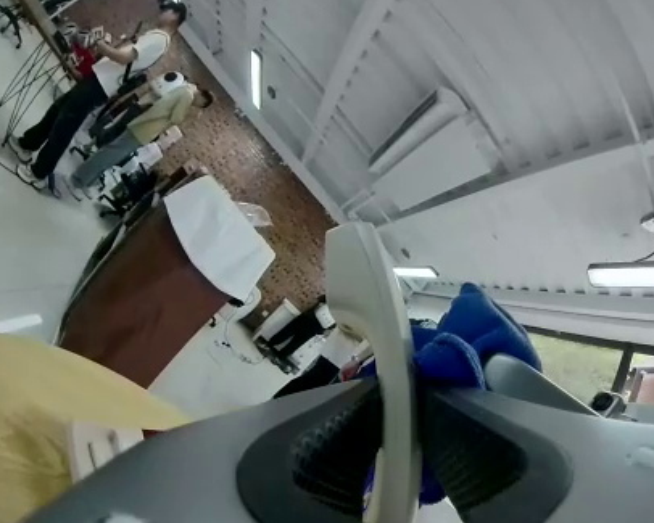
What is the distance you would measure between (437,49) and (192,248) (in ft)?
6.906

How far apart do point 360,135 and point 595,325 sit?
3.541m

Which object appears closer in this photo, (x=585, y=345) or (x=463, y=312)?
(x=463, y=312)

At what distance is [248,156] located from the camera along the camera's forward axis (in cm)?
426.1

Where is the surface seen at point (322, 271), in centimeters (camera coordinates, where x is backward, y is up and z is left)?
(-441.3, -17.0, 7.5)

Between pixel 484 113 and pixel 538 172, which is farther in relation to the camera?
pixel 484 113

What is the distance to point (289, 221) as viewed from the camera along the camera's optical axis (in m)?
4.334

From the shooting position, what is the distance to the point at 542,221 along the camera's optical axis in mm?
1639

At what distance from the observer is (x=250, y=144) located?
429.1 centimetres

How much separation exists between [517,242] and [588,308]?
1.040 metres

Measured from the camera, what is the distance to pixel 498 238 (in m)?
2.243

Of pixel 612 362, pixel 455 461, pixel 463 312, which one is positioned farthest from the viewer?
pixel 612 362

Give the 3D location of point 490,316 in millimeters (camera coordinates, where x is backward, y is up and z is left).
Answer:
(-115, -32, -91)

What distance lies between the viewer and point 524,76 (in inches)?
40.79

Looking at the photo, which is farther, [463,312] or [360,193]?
[360,193]

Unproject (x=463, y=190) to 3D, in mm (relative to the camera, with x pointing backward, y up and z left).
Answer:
(-2201, 760, -1374)

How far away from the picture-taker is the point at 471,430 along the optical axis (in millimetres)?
60

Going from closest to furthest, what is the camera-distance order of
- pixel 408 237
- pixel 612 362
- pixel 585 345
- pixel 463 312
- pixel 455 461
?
pixel 455 461 < pixel 463 312 < pixel 612 362 < pixel 585 345 < pixel 408 237

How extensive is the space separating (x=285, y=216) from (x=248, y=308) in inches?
64.76

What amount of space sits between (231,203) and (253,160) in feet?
12.880

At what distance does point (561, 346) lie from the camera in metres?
1.822

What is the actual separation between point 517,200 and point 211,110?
5.052 m

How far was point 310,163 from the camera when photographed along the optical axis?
4.477 metres
